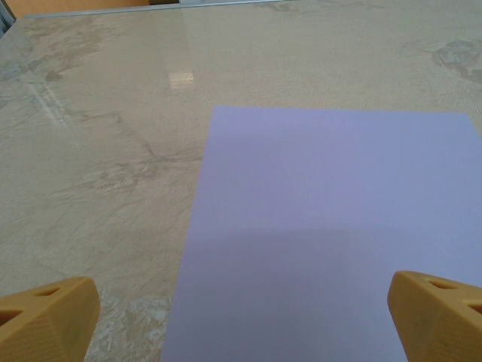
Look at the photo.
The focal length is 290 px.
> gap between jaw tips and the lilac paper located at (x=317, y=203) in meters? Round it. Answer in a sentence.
From the end effector fingertips to the lilac paper it is 0.10 meters.
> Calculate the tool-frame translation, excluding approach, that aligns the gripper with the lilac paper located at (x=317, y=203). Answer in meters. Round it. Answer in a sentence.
To center the lilac paper located at (x=317, y=203) on the tool axis, the gripper moves 0.05 meters right and 0.02 meters down.
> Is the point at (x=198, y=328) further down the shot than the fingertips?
Yes.
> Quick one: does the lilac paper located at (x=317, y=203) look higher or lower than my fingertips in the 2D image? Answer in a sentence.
The lilac paper located at (x=317, y=203) is higher in the 2D image.
